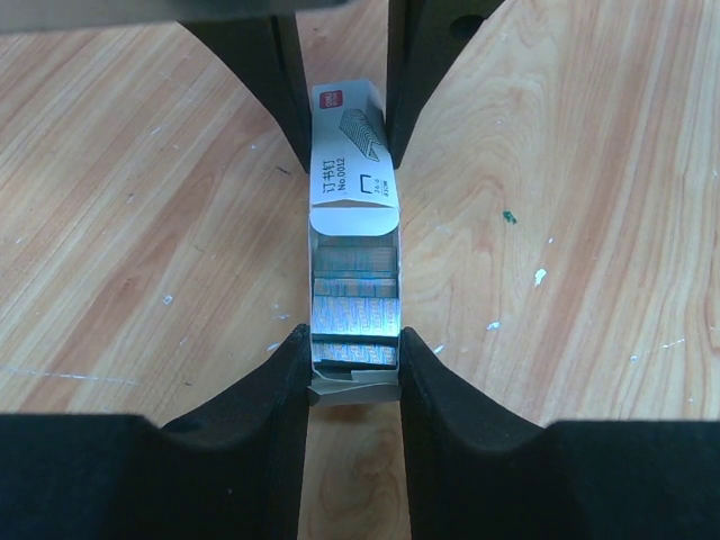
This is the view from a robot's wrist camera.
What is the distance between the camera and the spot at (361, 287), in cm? 14.7
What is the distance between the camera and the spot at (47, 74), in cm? 20.7
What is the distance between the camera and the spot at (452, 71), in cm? 21.4
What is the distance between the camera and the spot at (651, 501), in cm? 3.1
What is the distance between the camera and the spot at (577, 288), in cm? 17.1
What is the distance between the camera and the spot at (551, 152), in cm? 19.7
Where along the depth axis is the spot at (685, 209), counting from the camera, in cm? 18.7
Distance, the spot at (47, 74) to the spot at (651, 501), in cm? 25.3
